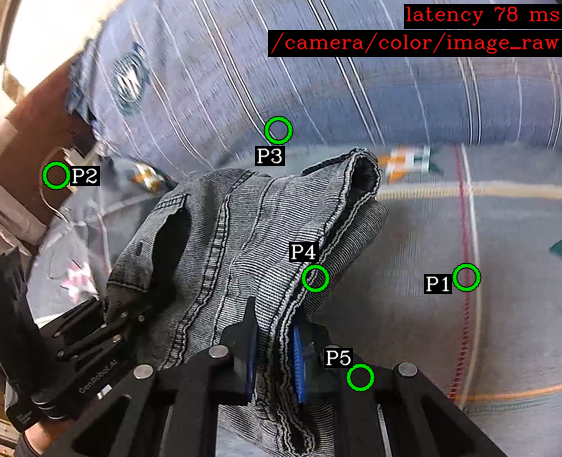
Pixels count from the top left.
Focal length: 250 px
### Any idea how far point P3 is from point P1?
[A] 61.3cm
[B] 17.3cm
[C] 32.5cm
C

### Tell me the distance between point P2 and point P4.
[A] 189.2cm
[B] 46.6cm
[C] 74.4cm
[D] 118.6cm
C

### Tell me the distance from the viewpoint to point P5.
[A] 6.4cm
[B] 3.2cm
A

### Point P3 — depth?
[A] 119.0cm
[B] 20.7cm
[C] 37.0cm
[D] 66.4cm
C

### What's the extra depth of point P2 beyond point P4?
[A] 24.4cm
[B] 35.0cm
B

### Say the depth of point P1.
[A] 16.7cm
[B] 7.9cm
A

